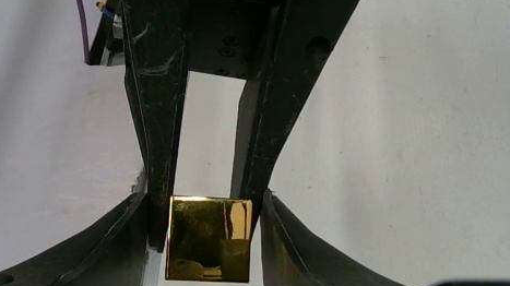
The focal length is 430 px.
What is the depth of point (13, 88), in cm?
59.3
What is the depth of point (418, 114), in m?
0.362
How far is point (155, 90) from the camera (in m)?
0.129
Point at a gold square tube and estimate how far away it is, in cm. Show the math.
Position in the image: (208, 238)
Edge pixels: (206, 281), (210, 198)
Size in pixels = √((210 - 206)² + (281 - 198)²) = 83 px
True size ≈ 2.7 cm
Depth = focal length × true size / size in pixels = 430 × 2.7 / 83 = 14.0 cm
